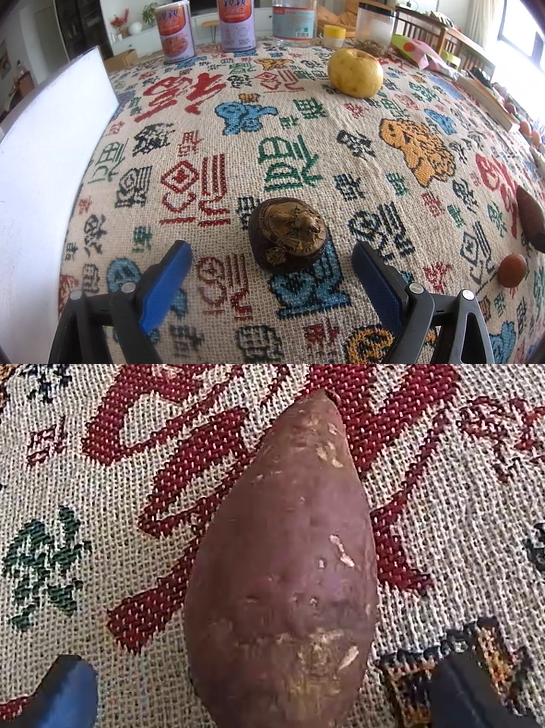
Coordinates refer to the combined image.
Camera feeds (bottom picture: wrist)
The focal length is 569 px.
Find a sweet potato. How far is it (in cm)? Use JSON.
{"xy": [283, 580], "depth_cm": 9.9}
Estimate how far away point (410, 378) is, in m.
0.16
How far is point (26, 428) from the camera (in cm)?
20.6
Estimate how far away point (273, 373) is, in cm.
17.7
